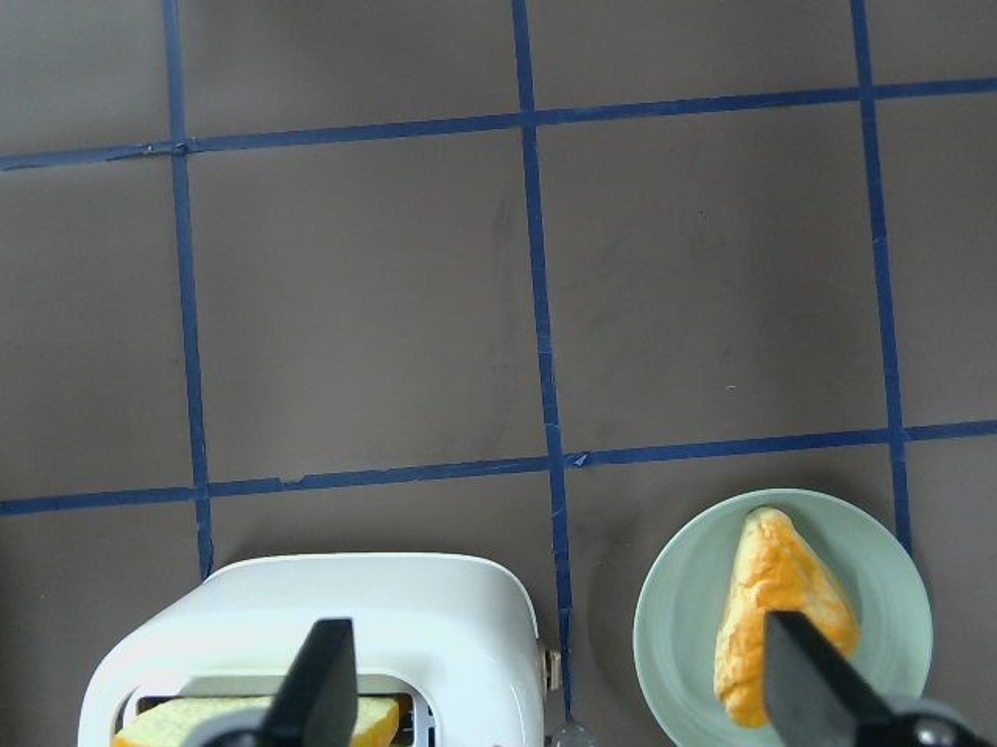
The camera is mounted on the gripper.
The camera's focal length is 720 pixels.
Lining up the fingers on the green plate at (670,654) means moving them 4.0 inches right and 6.5 inches down.
The camera is separated from the green plate at (670,654) by 19.4 inches.
